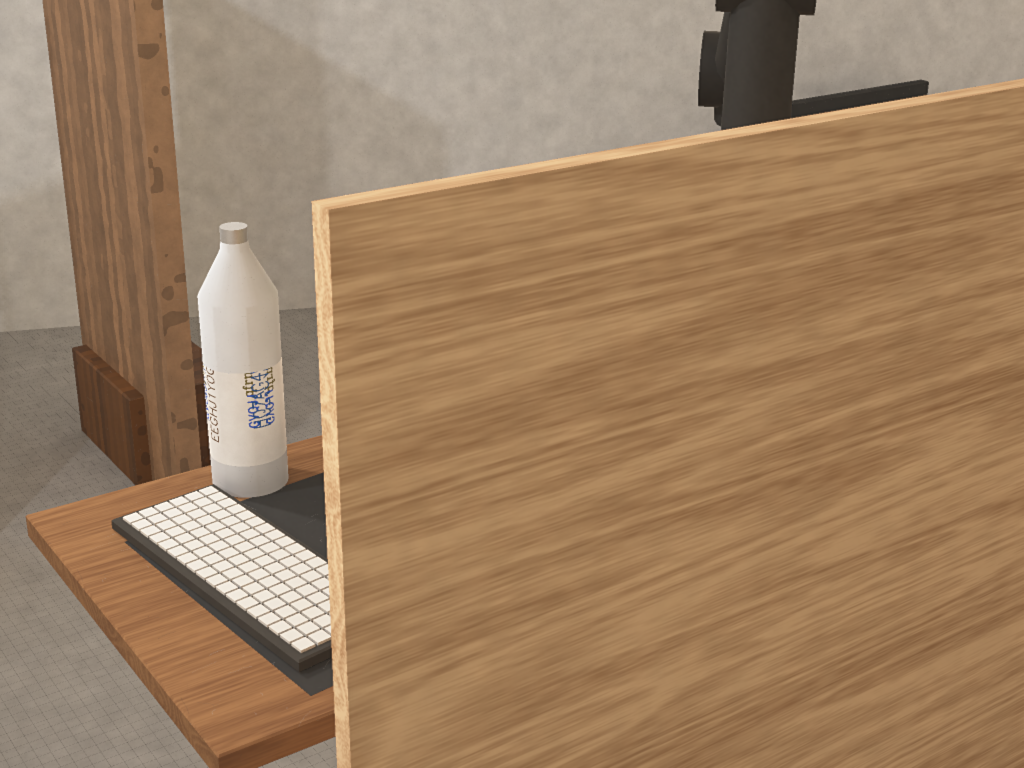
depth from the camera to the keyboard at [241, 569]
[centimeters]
Approximately 147 cm.

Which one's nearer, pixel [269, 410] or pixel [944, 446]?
Pixel [944, 446].

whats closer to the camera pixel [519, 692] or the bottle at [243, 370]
Pixel [519, 692].

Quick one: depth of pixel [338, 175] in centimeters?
Approximately 446 cm.

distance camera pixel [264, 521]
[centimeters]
Approximately 156 cm.

